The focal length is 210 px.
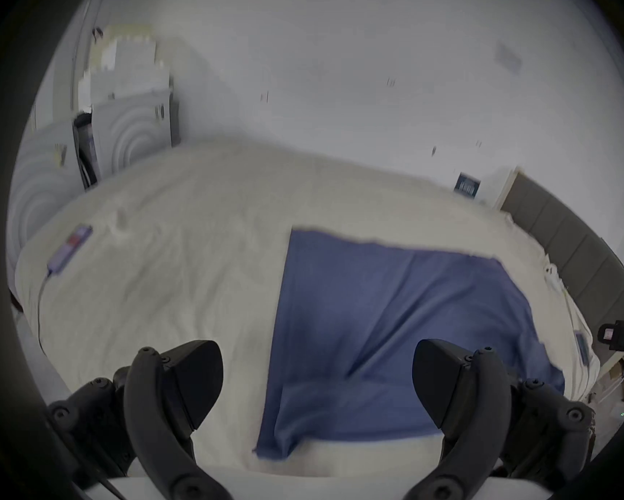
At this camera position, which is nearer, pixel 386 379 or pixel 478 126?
pixel 386 379

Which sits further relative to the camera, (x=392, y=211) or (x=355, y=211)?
(x=392, y=211)

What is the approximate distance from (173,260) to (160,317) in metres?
0.115

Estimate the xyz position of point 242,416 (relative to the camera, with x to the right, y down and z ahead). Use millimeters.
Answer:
(-80, 190, 176)

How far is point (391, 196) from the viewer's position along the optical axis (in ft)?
2.221

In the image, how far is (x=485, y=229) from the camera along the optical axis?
63.2 centimetres

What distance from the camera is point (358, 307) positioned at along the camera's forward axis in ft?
1.040

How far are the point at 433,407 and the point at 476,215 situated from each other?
3.243 ft

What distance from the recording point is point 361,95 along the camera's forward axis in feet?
2.715

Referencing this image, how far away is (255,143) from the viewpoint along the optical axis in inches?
38.08

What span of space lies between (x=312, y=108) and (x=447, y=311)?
3.507ft

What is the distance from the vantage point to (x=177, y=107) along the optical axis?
942 millimetres

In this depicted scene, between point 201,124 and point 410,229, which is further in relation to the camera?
point 201,124

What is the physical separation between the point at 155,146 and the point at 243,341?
4.067 ft

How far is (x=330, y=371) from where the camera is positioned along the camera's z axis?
235mm

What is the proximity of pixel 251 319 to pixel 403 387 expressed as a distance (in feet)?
0.764

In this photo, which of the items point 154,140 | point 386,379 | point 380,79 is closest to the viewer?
point 386,379

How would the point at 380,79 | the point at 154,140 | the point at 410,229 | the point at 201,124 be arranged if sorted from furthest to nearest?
the point at 201,124 > the point at 154,140 > the point at 380,79 > the point at 410,229

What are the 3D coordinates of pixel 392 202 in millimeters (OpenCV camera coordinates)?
(267, -156, 634)

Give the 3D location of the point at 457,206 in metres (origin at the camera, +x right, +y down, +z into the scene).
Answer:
(0.646, -0.190, 0.753)

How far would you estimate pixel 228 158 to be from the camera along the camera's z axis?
0.742 metres

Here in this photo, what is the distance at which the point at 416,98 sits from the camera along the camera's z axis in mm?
776

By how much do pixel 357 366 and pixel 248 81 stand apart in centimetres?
129.6
